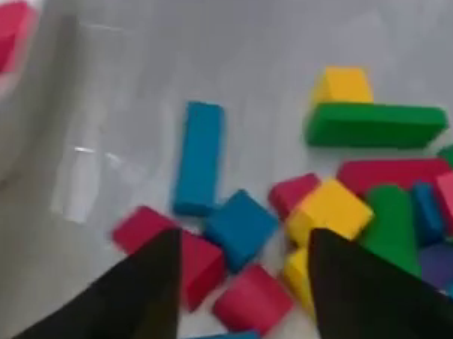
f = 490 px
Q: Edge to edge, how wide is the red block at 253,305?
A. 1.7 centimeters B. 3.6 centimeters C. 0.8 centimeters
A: B
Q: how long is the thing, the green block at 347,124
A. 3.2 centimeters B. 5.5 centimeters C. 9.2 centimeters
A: C
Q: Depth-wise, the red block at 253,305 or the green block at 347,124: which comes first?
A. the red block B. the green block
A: A
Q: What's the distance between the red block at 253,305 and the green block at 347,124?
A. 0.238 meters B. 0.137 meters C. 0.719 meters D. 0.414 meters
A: B
